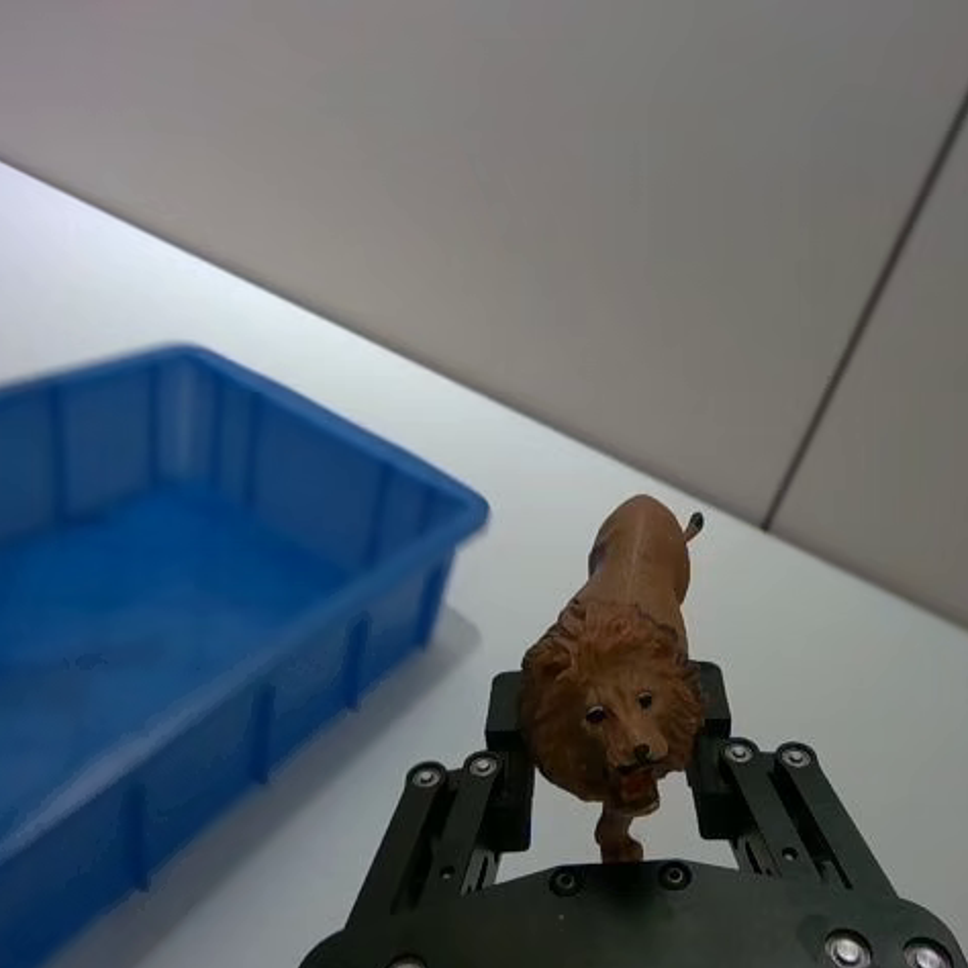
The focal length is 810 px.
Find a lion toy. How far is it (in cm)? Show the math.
Pixel: (623, 658)
Edge pixels: (523, 680), (696, 676)
Apparent size = sqrt((696 - 523)**2 + (680 - 676)**2) = 173 px
Real size ~ 3.2 cm
Depth = focal length * real size / apparent size = 810 * 3.2 / 173 = 15.0 cm
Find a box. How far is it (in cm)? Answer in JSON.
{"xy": [242, 613], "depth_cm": 33.7}
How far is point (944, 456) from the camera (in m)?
0.477
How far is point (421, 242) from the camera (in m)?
0.576
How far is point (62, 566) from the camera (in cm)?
32.7
